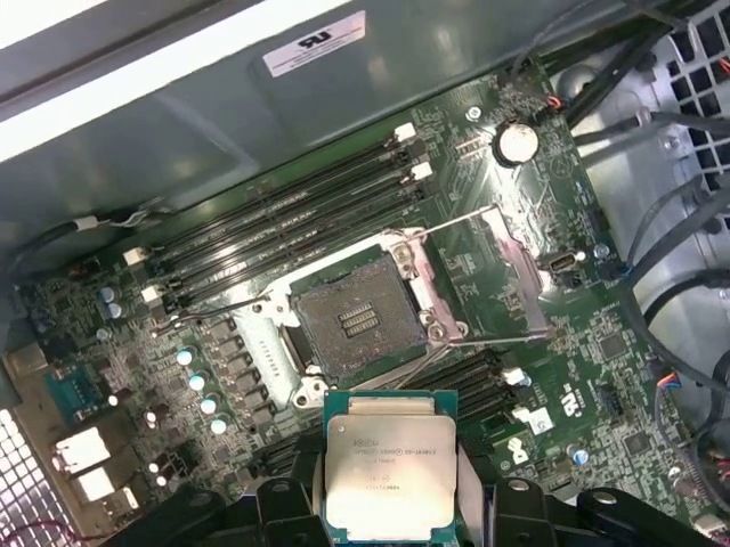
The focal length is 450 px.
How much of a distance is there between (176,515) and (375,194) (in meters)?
0.18

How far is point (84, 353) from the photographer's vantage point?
9.74 inches

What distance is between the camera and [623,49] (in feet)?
0.80

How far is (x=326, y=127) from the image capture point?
216mm

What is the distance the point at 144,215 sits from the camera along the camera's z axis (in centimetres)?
22.5

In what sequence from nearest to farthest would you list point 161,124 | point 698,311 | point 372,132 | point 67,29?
point 67,29
point 161,124
point 372,132
point 698,311

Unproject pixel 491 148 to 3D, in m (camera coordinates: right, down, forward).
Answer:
(0.068, -0.070, 0.241)

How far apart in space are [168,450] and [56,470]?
0.05 m

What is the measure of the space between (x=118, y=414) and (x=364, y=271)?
0.504 ft

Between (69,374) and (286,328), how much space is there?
12.2cm

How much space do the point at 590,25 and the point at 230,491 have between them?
32.3 centimetres

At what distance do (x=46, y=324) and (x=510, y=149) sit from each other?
0.869 ft

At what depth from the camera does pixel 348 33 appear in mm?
131

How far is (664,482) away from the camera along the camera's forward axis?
25.9 cm

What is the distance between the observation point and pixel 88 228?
20.3 centimetres

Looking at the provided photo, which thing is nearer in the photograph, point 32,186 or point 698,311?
point 32,186

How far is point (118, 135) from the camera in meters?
0.13

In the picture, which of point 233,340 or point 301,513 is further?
point 233,340

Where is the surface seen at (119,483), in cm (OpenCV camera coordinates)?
(-12.7, 10.5, 23.0)

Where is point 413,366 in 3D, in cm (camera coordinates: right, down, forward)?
(2.7, 4.8, 24.8)

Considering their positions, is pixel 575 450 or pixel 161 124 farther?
pixel 575 450

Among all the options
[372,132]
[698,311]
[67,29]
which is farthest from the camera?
[698,311]

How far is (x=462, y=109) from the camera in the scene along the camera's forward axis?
9.43 inches
